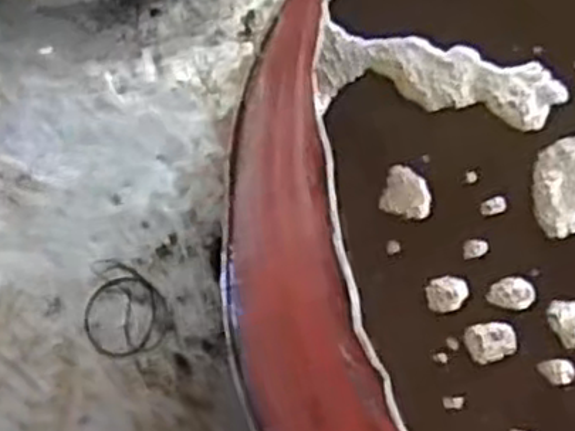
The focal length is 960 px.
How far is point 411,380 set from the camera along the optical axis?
37.1 cm

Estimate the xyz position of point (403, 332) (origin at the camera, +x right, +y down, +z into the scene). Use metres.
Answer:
(0.043, 0.045, 0.377)

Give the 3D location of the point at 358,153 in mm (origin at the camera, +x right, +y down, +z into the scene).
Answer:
(27, -24, 395)

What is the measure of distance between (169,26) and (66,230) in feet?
0.600

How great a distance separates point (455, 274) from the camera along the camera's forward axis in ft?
1.264

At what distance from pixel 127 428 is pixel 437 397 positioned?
1.080ft

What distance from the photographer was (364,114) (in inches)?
15.76

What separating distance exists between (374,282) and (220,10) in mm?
423

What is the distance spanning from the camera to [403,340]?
376mm

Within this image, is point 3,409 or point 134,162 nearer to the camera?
point 3,409

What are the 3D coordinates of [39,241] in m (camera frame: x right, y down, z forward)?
(-0.179, 0.019, 0.673)

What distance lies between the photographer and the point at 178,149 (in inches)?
27.99

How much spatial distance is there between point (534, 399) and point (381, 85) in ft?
0.445

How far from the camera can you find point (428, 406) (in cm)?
36.8

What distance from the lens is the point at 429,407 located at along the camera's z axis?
36.8 cm

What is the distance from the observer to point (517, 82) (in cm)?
41.5

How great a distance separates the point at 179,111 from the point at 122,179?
0.069m

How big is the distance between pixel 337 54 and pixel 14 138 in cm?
36.9

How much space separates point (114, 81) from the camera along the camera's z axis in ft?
2.364
